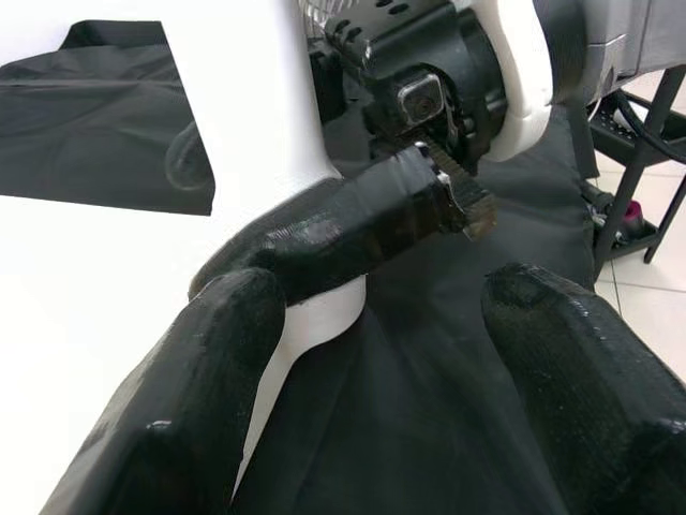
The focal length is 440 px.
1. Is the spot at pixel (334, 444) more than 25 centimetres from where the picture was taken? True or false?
false
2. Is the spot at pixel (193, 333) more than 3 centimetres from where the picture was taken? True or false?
true
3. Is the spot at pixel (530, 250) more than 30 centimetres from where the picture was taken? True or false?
false
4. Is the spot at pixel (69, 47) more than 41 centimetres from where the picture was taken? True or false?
true
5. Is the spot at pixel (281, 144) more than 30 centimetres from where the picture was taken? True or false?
false
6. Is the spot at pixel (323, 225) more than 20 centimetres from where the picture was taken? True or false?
false
